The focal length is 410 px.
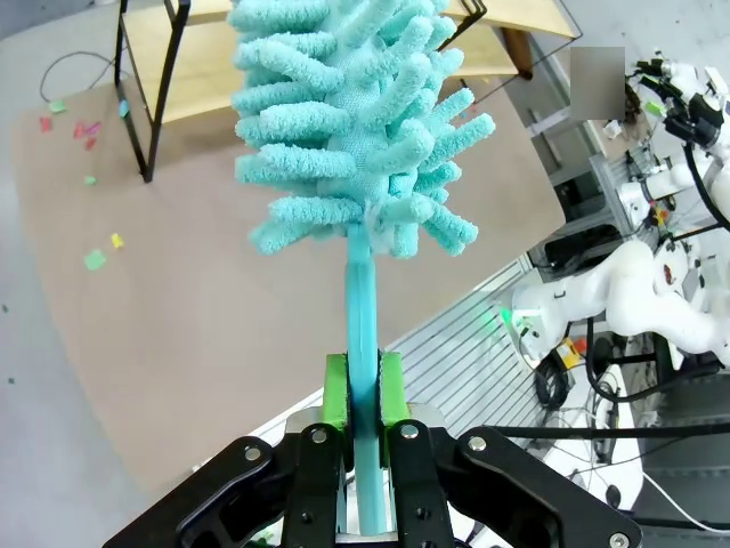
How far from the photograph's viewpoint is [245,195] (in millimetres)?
626

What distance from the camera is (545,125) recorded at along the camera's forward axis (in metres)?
1.904

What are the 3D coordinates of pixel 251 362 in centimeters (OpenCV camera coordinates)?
(-16.7, 12.0, 58.2)

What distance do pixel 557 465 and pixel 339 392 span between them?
42.24 inches

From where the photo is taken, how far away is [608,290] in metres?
0.883

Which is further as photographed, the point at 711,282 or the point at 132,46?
the point at 711,282

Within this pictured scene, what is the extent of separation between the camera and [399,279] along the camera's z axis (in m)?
0.752

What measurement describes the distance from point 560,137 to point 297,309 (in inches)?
120.69

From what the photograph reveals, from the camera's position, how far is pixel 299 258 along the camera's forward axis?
655 mm

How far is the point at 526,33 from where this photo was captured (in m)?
3.088

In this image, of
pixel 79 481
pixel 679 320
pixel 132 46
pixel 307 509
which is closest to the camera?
pixel 307 509

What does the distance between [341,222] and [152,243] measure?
51.1cm

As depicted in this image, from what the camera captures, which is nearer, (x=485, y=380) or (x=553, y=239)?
(x=485, y=380)

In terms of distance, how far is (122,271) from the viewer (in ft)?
1.665

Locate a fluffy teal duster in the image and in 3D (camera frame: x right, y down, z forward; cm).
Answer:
[353, 115], at (-0.4, -4.6, 11.1)

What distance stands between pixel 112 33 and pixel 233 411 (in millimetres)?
1773

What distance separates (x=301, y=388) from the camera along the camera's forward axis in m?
0.614

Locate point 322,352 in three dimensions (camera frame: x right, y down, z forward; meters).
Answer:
(-0.069, 0.113, 0.644)
